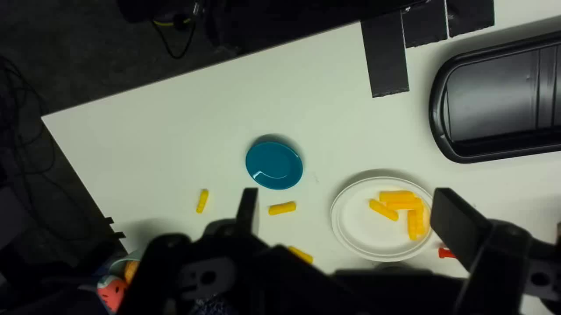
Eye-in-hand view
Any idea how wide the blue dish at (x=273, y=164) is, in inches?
The width of the blue dish at (x=273, y=164) is 3.9in.

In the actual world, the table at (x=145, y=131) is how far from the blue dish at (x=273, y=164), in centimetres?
The vector from the table at (x=145, y=131) to the blue dish at (x=273, y=164) has a length of 24.2cm.

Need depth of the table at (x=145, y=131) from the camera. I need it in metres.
Measured from the camera, the table at (x=145, y=131) is 0.581m away.

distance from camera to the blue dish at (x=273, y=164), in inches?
The camera sees the blue dish at (x=273, y=164) at a depth of 21.7in.

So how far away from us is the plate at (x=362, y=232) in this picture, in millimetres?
Measured from the camera, the plate at (x=362, y=232) is 581mm away.

